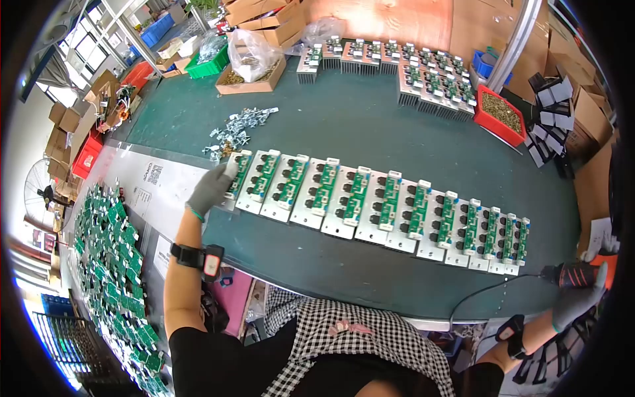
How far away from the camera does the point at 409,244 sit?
32.2cm

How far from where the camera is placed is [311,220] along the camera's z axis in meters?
0.361

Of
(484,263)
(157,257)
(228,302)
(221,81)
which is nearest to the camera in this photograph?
(484,263)

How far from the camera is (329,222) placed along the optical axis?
35.6 centimetres

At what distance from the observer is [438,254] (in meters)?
0.307

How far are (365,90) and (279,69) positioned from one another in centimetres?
27.0

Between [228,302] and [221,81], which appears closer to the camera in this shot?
[221,81]

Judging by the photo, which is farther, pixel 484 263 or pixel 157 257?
pixel 157 257

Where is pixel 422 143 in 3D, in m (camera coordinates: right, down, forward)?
(0.259, -0.111, 0.430)

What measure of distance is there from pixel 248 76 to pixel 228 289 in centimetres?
83.2

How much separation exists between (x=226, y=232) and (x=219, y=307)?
0.566 m

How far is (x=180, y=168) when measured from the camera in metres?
0.519

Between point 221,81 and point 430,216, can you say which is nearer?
point 430,216

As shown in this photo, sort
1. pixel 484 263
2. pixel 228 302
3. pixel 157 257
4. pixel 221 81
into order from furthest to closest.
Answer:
pixel 228 302 → pixel 221 81 → pixel 157 257 → pixel 484 263

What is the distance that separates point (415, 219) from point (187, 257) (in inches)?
15.71

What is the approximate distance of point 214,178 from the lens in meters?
0.366

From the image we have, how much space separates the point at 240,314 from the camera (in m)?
0.726

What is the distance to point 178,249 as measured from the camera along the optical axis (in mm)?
285

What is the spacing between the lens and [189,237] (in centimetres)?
29.7

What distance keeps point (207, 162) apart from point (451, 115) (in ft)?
2.211

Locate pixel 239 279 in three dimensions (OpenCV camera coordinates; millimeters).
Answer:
(-322, 385, 775)

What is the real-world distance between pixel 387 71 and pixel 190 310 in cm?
77.5

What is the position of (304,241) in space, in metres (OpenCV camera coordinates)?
(-0.019, 0.103, 0.402)
